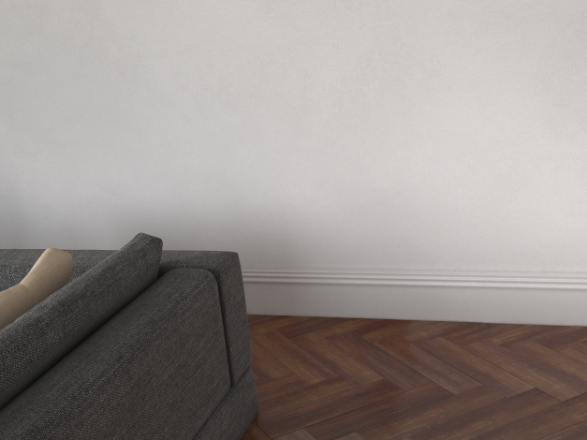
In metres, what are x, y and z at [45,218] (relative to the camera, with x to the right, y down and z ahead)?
(-1.28, -0.01, 4.26)

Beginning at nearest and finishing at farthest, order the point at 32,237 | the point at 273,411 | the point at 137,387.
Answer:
the point at 137,387, the point at 273,411, the point at 32,237

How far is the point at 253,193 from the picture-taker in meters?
3.87

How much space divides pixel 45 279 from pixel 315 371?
134 cm

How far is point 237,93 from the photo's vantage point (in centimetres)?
375

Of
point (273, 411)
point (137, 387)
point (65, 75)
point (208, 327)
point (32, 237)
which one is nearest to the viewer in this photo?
point (137, 387)

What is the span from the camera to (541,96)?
11.1 ft

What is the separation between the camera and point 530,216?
11.6 feet

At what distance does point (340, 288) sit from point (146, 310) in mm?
1561

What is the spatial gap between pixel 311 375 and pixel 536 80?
1488 mm

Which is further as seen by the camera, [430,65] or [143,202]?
[143,202]

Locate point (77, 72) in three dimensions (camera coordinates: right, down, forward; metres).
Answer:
(-1.03, -0.70, 3.96)

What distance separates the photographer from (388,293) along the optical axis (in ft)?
12.5

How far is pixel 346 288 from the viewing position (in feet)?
12.7

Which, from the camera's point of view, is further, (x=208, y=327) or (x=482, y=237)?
(x=482, y=237)

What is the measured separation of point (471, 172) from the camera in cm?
355

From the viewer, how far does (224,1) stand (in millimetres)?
3639

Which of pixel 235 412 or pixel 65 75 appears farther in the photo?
pixel 65 75

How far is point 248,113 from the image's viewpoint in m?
3.76

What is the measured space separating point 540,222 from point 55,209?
93.2 inches

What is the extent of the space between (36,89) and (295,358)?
183 centimetres

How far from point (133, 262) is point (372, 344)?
137cm

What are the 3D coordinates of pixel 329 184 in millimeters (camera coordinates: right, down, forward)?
(159, -157, 3751)
